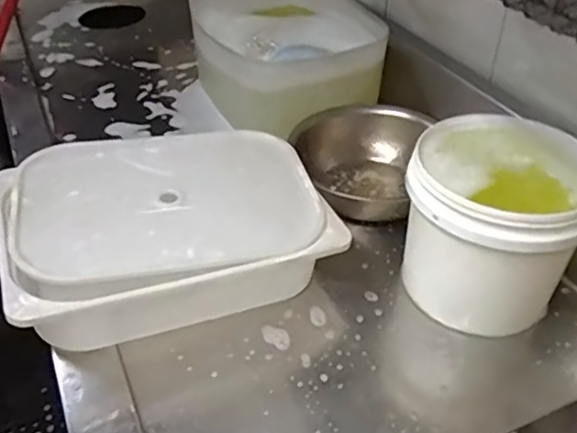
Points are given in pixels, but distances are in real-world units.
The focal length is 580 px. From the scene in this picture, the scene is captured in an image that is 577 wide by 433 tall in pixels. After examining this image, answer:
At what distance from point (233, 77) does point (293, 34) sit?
16.0 centimetres

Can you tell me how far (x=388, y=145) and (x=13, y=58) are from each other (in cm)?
90.5

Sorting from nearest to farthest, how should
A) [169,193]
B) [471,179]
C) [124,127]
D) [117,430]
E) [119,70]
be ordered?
[117,430] → [471,179] → [169,193] → [124,127] → [119,70]

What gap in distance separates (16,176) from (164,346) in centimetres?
30.4

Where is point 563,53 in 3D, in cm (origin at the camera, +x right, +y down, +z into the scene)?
(48.7, -28.8, 105.1)

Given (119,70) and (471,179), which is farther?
(119,70)

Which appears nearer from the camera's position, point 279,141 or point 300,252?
point 300,252

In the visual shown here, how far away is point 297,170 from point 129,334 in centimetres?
31.5

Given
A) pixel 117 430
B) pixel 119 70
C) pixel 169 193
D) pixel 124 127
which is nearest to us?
pixel 117 430

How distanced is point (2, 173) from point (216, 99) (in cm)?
45.4

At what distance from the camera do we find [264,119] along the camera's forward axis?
108.7 centimetres

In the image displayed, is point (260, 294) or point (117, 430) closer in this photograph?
point (117, 430)

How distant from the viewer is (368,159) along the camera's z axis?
40.14 inches

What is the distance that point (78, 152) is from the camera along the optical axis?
0.818 meters

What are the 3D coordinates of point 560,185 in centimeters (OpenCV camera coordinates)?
(31.9, -3.6, 69.7)

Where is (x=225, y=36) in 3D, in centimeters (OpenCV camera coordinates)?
(-12.9, -36.6, 118.5)

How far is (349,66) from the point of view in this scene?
1046mm

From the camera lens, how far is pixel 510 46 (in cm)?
104.7

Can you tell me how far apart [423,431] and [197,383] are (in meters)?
0.261

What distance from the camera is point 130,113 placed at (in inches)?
46.68

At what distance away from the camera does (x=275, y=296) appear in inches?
30.42

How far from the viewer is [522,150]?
742 millimetres

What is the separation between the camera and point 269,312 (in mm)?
763
